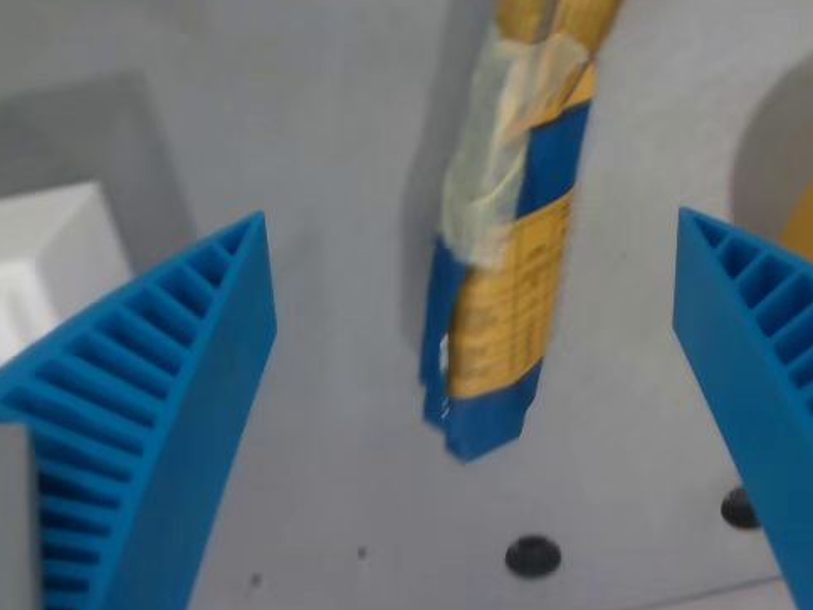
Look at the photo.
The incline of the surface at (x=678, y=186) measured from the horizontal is 0°.
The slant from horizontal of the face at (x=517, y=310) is 41°.
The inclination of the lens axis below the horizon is 61°.
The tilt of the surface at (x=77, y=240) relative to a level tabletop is 88°.
